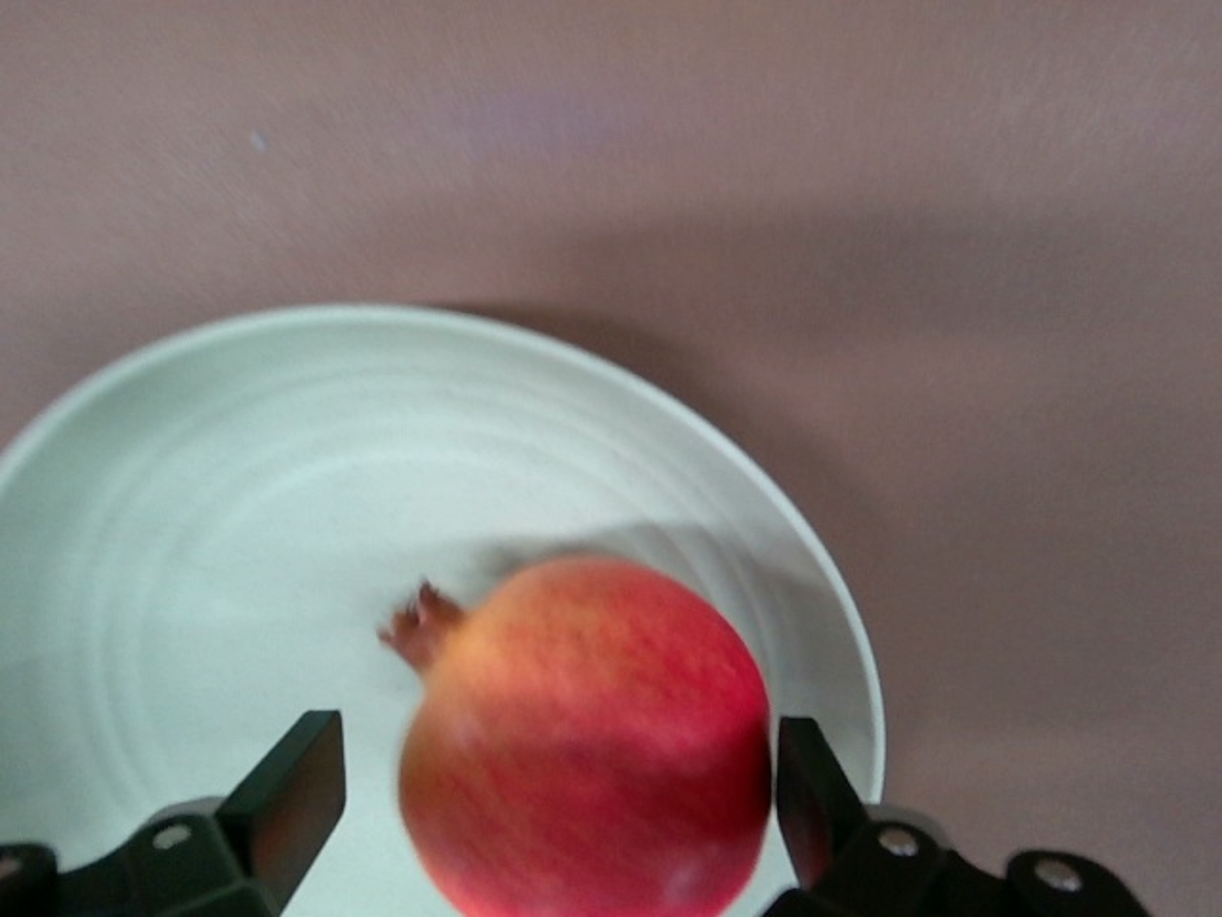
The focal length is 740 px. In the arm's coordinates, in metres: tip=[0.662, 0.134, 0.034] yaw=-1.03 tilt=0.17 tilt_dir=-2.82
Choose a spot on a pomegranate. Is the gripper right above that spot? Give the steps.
Pomegranate: at (590, 736)
Where the gripper would land: (567, 730)
Offset right in the picture ≈ 0.008 m
Offset up in the picture ≈ 0.022 m
Picture right, in the arm's axes = (cos(yaw), sin(yaw)) = (cos(-1.03), sin(-1.03)) = (0.515, -0.857)
Picture up, in the arm's axes = (-sin(yaw), cos(yaw)) = (0.857, 0.515)
Move = offset right × picture right + offset up × picture up = 0.008 × (0.515, -0.857) + 0.022 × (0.857, 0.515) = (0.023, 0.004) m
Target = tip + move = (0.662, 0.134) + (0.023, 0.004) = (0.685, 0.138) m
Length of the move = √(0.023² + 0.004²) = 0.023 m
Lined up (within 0.02 m)? 0.023 ≥ 0.02, so no
